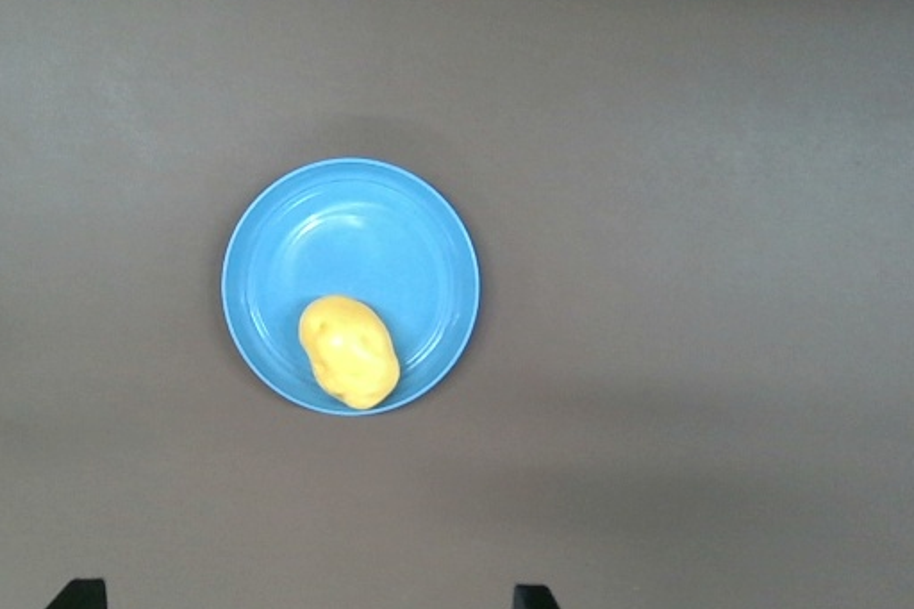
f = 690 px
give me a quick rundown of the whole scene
A round blue plate sits on a plain grey-brown surface, with a lumpy yellow potato-like object near its lower edge. Two dark gripper tips poke in at the bottom of the frame, and the rest of the surface is empty.
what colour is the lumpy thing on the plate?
Yellow
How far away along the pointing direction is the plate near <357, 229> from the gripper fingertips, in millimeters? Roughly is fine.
397 mm.
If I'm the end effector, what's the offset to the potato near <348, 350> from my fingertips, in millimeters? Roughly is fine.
Right by 5 mm / up by 15 mm / forward by 364 mm.
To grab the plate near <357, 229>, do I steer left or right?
Right.
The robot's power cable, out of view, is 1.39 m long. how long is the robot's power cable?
1.39 m
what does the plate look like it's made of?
It looks like glossy plastic or glazed ceramic.
